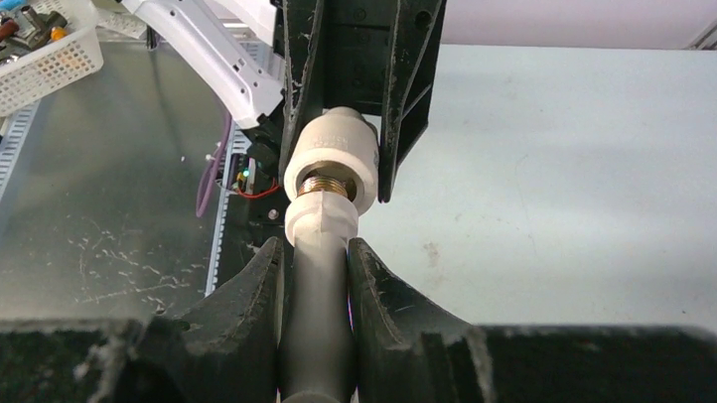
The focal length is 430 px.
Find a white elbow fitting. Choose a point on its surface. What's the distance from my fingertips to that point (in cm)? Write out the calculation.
Where the fingertips would meet: pixel (316, 246), depth ≈ 14.9 cm
White elbow fitting: pixel (337, 150), depth ≈ 16.2 cm
Forward = object depth - fingertip depth = 16.2 - 14.9 = 1.3 cm
Right of the fingertips ≈ 0.8 cm
Down from the fingertips ≈ -3.5 cm
Distance = sqrt(forward^2 + right^2 + down^2) = sqrt(1.3^2 + 0.8^2 + (-3.5)^2) = 3.8 cm
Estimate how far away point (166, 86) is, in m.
0.735
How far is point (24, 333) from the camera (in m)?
0.035
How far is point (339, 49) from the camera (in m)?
0.227
